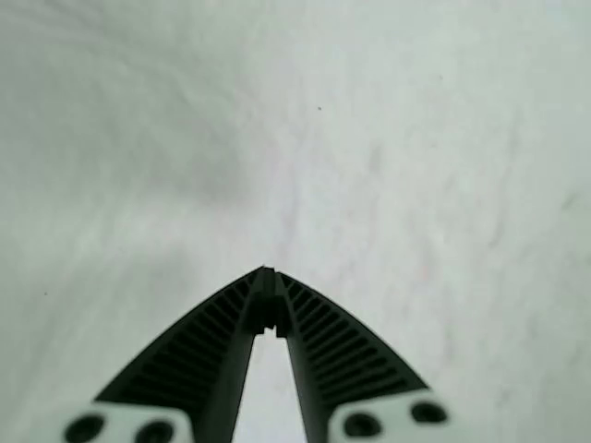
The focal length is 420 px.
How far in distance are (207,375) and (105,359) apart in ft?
0.29

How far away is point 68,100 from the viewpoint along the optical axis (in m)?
0.14

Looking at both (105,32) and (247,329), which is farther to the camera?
(105,32)

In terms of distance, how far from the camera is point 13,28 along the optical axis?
0.14m

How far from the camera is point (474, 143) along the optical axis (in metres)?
0.16

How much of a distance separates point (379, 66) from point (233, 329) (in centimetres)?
10.4

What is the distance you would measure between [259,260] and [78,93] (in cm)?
8.4

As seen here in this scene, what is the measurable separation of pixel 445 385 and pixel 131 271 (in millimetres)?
131

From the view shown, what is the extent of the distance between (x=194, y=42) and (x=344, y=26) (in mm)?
52

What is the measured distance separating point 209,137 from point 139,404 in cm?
9.4

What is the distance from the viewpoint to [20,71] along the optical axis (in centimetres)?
13.8

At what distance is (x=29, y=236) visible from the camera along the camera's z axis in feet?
0.48

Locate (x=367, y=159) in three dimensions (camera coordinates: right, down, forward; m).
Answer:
(0.026, -0.024, 0.154)

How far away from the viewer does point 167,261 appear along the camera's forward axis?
15.3 cm

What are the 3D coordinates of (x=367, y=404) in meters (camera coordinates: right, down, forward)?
(0.013, 0.033, 0.076)

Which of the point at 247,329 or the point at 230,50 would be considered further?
the point at 230,50

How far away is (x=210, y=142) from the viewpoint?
0.15 metres

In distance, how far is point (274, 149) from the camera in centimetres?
15.0

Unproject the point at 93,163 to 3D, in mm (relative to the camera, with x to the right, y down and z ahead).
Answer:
(-70, -21, 145)

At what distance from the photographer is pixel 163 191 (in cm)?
14.9

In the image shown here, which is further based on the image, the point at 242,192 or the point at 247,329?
the point at 242,192
